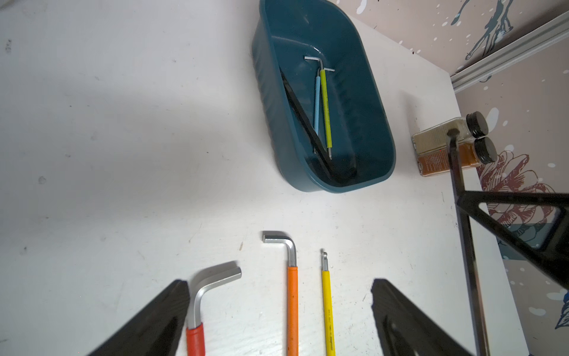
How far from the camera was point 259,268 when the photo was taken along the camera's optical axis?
217 millimetres

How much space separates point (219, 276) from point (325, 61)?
0.34 m

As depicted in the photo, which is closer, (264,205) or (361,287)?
(264,205)

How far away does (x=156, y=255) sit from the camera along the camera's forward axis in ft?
0.58

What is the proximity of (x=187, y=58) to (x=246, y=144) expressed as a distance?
11.5 centimetres

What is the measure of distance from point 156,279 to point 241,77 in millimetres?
230

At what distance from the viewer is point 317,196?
0.28 metres

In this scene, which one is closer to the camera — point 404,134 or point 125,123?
point 125,123

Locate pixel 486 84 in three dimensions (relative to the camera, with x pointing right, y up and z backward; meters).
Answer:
(0.623, 0.255, -0.603)

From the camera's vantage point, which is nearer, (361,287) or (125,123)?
(125,123)

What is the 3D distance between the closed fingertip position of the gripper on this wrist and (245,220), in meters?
0.13

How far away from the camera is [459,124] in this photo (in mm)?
356

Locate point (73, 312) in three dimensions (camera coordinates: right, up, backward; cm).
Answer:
(-15.3, -9.6, -14.7)

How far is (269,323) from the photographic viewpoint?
0.684 ft

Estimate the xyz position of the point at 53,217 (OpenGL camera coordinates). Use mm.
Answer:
(-176, -31, -153)

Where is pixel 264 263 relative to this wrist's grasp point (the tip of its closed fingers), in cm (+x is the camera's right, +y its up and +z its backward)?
(-1.9, -4.2, -12.5)

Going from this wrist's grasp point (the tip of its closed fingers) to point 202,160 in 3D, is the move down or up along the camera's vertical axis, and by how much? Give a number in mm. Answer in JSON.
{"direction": "up", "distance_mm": 64}

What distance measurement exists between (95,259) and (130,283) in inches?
1.27

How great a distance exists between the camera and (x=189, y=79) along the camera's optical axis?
0.23 meters

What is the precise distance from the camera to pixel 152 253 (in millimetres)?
176

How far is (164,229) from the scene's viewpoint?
0.18 m

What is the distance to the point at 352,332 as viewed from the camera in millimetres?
252

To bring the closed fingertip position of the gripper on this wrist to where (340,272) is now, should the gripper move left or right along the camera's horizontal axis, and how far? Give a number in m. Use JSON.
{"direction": "right", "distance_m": 0.079}

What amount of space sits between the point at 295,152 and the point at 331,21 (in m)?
0.22

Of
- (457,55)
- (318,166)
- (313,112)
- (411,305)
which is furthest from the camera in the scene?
(457,55)

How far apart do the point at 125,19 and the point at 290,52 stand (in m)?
0.21

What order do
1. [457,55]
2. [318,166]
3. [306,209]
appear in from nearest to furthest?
[306,209]
[318,166]
[457,55]
